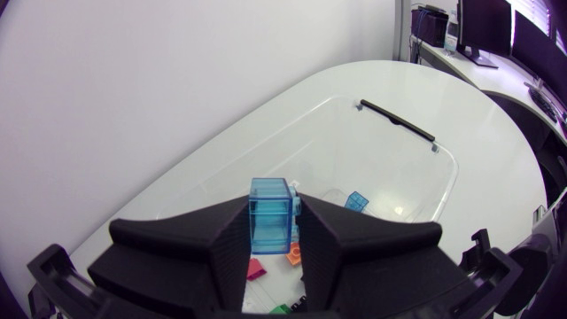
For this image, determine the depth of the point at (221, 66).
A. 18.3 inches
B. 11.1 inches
A
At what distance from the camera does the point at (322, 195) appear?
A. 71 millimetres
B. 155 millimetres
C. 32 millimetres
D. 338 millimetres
D
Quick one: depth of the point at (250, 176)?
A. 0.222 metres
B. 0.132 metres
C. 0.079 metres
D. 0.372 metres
A
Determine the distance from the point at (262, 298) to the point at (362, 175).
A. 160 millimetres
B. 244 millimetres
B
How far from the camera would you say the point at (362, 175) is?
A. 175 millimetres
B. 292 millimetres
B
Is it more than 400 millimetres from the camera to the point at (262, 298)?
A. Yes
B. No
B
